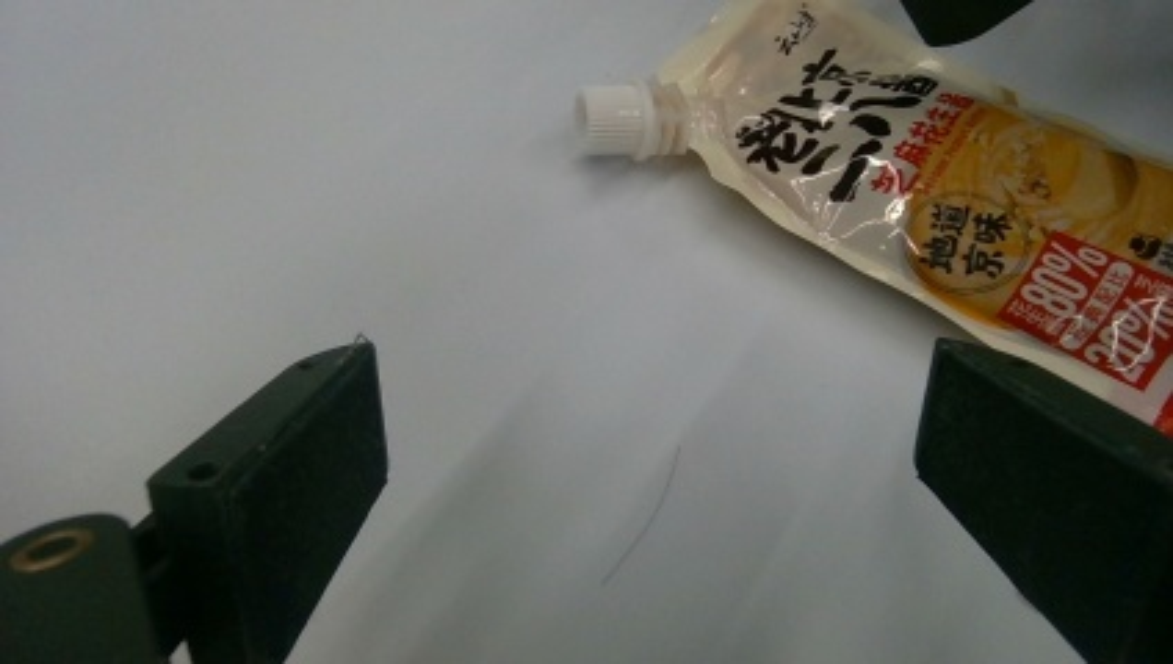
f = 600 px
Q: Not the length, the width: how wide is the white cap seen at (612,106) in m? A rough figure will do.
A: 0.02
